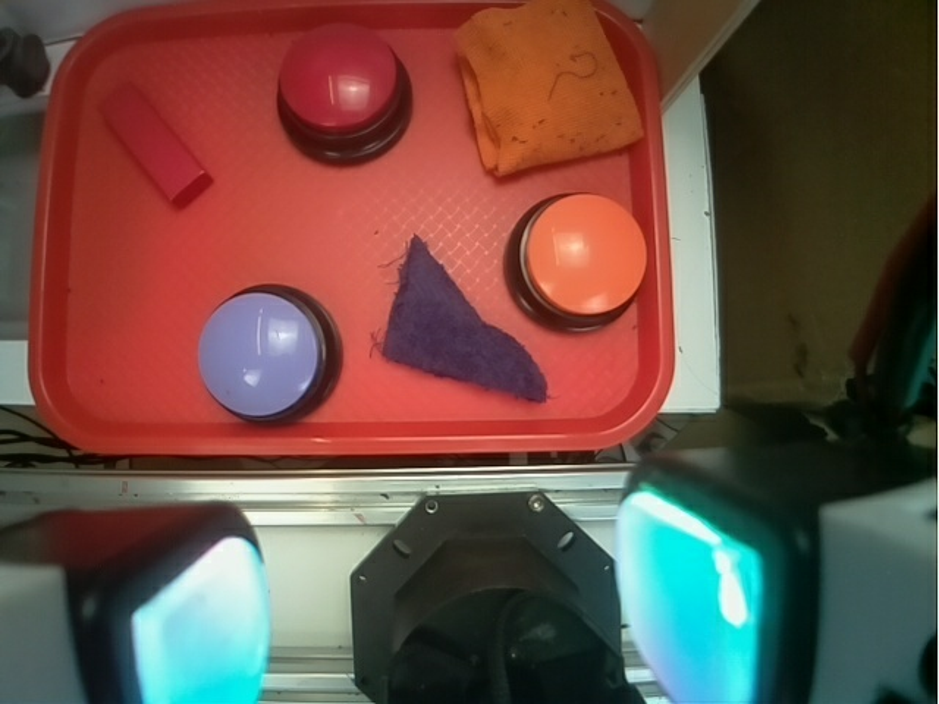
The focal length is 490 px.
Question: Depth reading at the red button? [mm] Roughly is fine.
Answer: about 273 millimetres

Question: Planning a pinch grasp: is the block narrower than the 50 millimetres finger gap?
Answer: yes

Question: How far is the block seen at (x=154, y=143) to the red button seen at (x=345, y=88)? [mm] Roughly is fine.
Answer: about 130 millimetres

